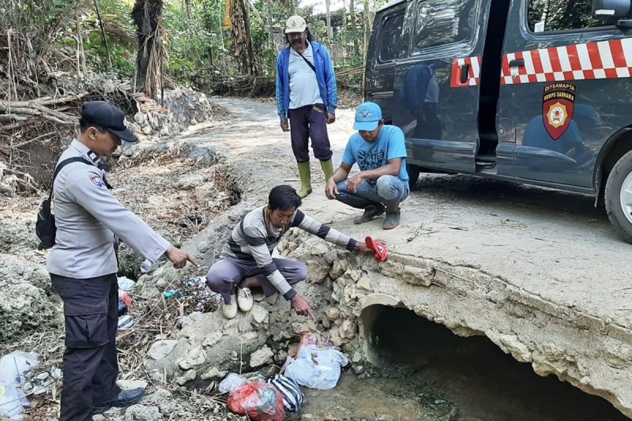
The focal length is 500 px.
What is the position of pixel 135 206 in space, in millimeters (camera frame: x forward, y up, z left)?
(6727, 60, 2403)

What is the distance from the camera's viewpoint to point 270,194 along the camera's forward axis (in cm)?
337

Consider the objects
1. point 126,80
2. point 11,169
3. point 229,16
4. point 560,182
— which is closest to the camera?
point 560,182

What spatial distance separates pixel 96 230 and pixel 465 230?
8.53ft

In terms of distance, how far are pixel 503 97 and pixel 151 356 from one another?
10.9 ft

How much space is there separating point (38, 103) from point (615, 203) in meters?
9.00

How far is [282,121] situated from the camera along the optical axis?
527 centimetres

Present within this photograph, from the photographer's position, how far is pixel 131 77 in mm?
12250

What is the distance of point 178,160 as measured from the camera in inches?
358

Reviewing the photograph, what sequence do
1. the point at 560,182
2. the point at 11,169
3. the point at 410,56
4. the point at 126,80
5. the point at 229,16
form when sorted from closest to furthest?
1. the point at 560,182
2. the point at 410,56
3. the point at 11,169
4. the point at 126,80
5. the point at 229,16

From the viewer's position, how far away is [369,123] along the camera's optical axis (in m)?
3.90

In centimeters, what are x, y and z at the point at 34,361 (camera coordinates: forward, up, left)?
(356, -107, 199)

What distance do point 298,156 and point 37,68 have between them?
6.74 m

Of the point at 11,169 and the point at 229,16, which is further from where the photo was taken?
the point at 229,16

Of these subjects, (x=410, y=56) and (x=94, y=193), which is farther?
(x=410, y=56)

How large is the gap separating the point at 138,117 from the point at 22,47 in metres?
2.44

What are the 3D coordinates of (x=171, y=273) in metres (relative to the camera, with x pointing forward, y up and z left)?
(4.86, -0.61, 1.39)

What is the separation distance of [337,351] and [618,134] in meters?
2.47

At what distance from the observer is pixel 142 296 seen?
467 centimetres

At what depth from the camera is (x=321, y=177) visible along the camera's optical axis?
6590mm

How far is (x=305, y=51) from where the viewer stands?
4.95 meters

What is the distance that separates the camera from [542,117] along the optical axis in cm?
374
